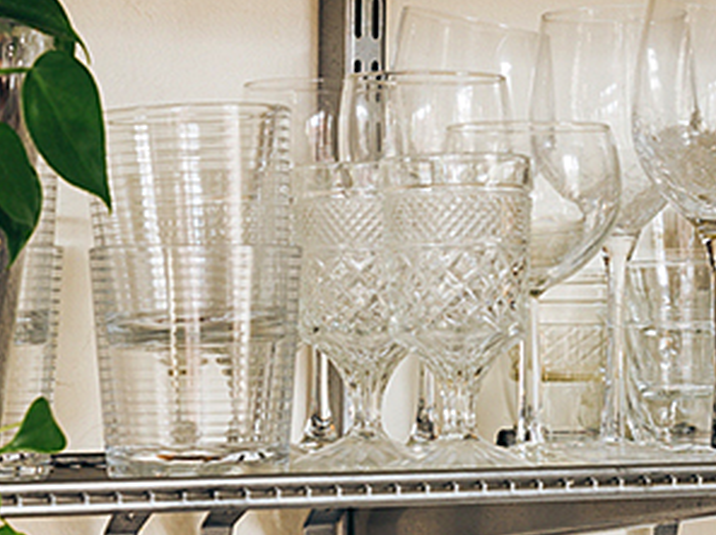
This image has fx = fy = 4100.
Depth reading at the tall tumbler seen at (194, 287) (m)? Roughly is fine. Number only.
1.8
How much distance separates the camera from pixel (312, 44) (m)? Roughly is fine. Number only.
2.1
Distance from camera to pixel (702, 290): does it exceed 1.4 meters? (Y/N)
Y
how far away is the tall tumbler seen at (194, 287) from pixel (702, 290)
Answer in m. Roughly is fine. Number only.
0.3
